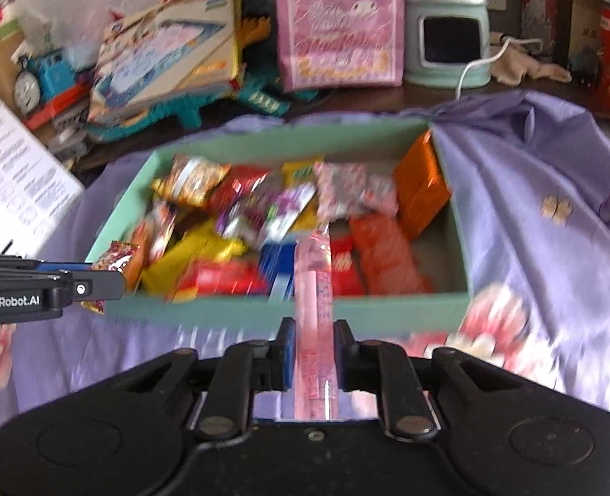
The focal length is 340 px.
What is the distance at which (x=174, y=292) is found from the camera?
0.827ft

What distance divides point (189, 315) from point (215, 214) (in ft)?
0.458

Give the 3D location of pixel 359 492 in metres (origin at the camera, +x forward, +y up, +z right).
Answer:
(0.041, -0.037, 0.008)

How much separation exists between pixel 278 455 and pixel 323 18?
533 mm

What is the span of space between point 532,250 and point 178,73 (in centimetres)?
58.3

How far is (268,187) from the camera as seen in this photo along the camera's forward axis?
0.412m

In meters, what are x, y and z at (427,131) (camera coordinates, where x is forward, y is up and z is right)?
(0.334, 0.128, 0.134)

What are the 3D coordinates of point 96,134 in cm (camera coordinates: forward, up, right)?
(55.6, 22.7, -42.3)

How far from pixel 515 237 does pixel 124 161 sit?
2.087ft

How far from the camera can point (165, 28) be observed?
499 mm

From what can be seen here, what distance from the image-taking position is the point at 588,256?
26.3 centimetres

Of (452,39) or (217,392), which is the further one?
(452,39)

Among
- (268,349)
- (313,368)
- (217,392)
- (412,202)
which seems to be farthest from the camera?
(412,202)

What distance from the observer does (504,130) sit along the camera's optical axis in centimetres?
40.3

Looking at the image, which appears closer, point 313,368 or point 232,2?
point 313,368

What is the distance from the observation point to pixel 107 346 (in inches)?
12.08

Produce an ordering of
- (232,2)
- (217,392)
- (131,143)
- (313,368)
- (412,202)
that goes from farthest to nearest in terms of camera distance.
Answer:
(131,143), (232,2), (412,202), (313,368), (217,392)

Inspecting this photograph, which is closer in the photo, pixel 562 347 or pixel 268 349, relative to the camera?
pixel 268 349

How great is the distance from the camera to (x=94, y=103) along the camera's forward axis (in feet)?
1.698

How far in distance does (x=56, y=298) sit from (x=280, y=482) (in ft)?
0.447

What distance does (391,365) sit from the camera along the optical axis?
0.080m

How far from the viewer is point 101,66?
51.6 centimetres

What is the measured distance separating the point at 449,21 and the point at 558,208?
0.354 metres
